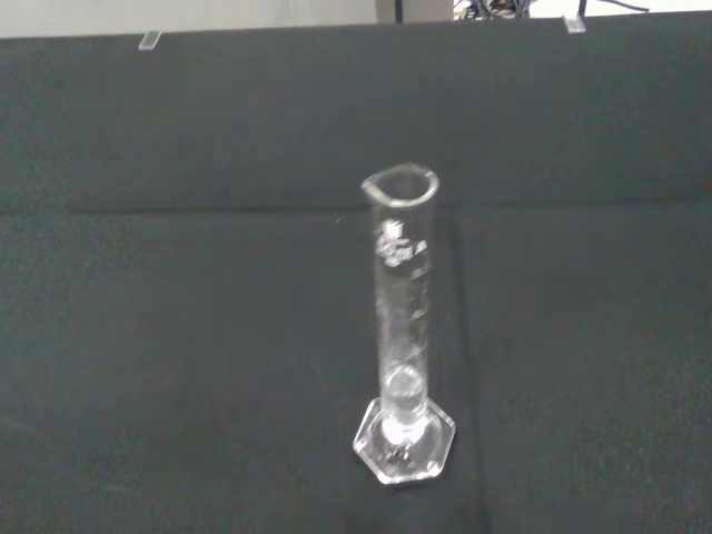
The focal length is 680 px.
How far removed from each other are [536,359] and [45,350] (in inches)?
13.66

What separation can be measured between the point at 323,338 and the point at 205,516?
0.144 meters

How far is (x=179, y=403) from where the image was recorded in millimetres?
453

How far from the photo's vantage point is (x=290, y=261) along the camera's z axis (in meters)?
0.543

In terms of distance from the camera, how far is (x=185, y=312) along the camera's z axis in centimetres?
51.1

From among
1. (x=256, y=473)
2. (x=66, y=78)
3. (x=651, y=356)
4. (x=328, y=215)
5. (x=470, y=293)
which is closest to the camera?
(x=256, y=473)

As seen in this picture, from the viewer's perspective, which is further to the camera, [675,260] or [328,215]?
[328,215]

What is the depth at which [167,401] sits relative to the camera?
45.5 centimetres

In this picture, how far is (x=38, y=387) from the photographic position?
18.45 inches

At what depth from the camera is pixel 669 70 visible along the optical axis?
2.361ft

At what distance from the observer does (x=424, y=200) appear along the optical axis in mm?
280

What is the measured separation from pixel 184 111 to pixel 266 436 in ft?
1.331

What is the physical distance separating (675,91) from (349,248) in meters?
0.391

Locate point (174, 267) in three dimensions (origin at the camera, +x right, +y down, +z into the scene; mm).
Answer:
(-148, 0, 546)

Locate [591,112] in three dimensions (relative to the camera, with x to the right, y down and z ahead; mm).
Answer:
(227, -153, 671)

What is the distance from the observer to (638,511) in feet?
1.266

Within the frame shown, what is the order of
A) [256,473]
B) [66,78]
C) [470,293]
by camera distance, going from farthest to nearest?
[66,78], [470,293], [256,473]

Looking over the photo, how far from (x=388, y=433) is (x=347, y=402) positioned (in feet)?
0.151

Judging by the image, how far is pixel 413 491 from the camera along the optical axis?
1.315 ft

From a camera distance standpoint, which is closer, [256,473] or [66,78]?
[256,473]

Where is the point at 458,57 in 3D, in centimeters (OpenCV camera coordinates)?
(11.1, -23.5, 76.1)

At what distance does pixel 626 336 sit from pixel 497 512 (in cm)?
16.4

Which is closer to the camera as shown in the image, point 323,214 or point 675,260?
point 675,260
